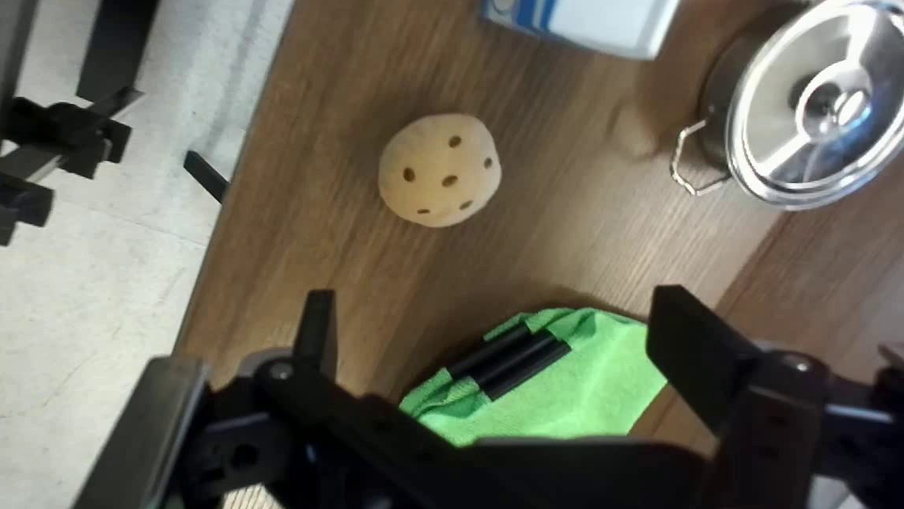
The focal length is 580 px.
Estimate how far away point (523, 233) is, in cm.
30.7
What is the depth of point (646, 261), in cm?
32.7
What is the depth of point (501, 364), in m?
0.319
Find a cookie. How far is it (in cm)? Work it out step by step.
Location: (440, 170)
Edges: (377, 186), (498, 156)
Span in the image = √((498 − 377)² + (186 − 156)²) = 125 px
Actual span ≈ 5.8 cm
Distance = focal length × actual span ÷ span in the image = 580 × 5.8 ÷ 125 = 26.9 cm
